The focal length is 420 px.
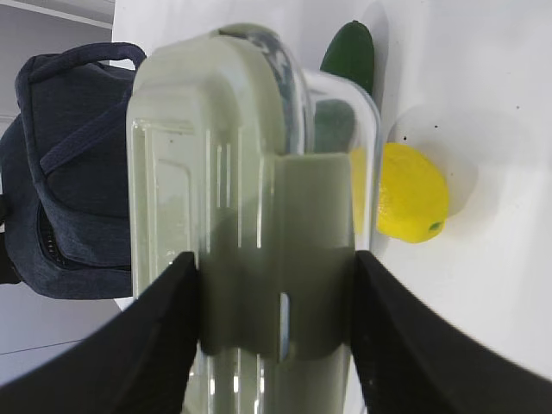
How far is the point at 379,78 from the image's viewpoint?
29.4cm

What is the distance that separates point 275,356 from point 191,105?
64 millimetres

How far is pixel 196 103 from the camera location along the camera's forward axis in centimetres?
10.4

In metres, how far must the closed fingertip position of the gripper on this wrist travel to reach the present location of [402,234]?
0.135

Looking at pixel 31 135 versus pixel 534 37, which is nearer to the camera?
pixel 534 37

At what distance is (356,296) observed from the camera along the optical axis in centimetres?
10.6

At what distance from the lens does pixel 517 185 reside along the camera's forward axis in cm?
22.0

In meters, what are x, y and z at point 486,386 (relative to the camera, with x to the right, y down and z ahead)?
(0.030, 0.028, 0.061)

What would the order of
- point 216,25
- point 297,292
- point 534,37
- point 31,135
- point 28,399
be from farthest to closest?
point 216,25 > point 31,135 > point 534,37 > point 297,292 > point 28,399

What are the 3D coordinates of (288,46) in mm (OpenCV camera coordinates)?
(9, -130, 381)

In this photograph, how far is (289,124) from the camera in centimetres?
9.7

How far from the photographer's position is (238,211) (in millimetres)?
99

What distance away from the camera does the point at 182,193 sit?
0.122 metres

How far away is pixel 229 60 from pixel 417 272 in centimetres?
21.0

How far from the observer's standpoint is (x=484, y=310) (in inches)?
9.17

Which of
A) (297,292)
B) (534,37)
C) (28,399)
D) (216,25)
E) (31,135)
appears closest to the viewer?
(28,399)

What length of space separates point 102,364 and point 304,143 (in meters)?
0.061

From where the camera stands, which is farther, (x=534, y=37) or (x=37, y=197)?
(x=37, y=197)

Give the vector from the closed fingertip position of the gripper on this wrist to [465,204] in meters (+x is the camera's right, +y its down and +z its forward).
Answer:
(0.108, -0.018, 0.121)

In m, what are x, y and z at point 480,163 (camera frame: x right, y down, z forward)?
(0.112, -0.015, 0.236)

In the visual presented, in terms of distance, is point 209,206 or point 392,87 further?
point 392,87

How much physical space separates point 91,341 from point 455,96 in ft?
0.771

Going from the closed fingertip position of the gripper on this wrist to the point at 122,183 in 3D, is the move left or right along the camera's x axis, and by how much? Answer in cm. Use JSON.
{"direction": "left", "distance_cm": 11.9}

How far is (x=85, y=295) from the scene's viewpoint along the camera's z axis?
1.155 feet

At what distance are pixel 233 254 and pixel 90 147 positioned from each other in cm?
25.9

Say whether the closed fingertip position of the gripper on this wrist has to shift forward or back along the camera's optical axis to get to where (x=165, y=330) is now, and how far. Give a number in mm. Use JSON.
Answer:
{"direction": "back", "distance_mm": 38}

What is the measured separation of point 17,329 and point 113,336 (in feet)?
4.670
